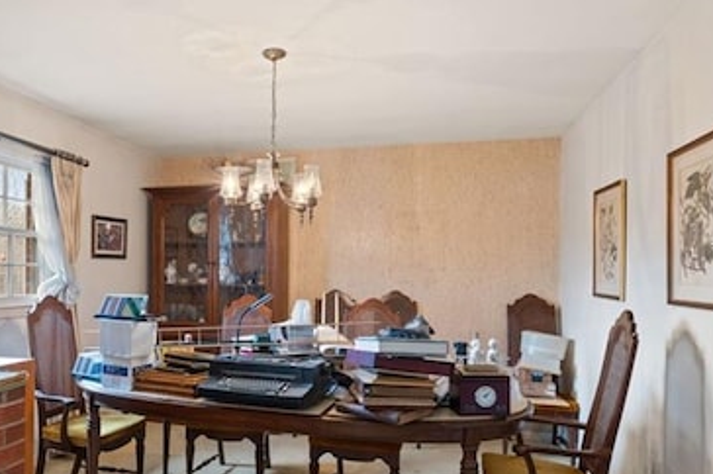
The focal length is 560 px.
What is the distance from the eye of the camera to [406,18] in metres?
2.61

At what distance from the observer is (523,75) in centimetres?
342

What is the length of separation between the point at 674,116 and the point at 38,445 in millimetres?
3518

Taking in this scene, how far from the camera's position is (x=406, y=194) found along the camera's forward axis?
199 inches

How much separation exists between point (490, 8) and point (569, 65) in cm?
93

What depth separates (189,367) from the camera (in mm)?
2366

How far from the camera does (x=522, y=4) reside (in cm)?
254

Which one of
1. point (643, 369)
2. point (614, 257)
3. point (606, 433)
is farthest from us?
point (614, 257)

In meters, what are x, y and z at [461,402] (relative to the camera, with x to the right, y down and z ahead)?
(0.39, 0.64, 2.17)

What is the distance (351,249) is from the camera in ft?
16.7

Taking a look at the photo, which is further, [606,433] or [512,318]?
[512,318]

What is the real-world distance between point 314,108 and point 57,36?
1764 mm

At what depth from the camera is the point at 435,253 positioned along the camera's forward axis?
5.00 metres

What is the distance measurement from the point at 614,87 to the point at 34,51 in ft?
10.6

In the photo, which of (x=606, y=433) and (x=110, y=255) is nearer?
(x=606, y=433)

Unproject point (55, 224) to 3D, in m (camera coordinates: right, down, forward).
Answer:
(-2.18, -0.09, 3.76)

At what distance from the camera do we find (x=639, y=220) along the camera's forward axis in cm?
305

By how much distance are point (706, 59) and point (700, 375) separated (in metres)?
1.20

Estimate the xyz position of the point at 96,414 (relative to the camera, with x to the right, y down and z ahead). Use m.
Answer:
(-1.23, 0.84, 2.42)

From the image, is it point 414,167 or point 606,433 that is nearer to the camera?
point 606,433

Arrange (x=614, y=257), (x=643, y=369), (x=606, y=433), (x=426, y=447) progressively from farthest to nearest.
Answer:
(x=426, y=447), (x=614, y=257), (x=643, y=369), (x=606, y=433)

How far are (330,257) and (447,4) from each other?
9.59 ft

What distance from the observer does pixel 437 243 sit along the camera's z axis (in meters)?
5.00
